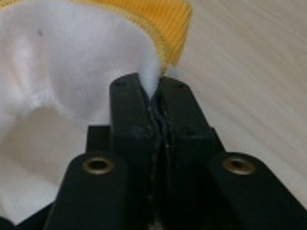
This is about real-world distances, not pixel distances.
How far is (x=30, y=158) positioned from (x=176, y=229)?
14.0 centimetres

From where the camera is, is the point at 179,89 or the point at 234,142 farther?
the point at 234,142

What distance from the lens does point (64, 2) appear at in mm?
91

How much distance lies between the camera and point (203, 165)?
0.247 ft

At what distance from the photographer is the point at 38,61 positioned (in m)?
0.10

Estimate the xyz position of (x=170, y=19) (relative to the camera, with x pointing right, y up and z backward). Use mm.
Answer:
(5, 26, -102)

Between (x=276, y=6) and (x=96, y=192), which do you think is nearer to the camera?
(x=96, y=192)

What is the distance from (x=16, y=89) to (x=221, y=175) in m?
0.06

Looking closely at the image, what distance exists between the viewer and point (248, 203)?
0.207 feet

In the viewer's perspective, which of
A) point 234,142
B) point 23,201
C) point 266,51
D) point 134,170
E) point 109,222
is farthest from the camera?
point 266,51

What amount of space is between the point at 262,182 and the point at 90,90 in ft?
0.17

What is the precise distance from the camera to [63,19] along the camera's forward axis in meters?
0.09

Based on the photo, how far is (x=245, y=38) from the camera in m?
0.25

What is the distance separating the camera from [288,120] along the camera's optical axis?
229 mm

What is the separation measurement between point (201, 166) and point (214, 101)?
154mm

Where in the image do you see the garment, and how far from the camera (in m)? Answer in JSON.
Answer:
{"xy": [44, 73], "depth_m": 0.100}

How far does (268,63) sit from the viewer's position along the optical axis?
0.24 m

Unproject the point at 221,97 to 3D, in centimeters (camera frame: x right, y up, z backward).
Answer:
(3.9, 1.1, -22.9)
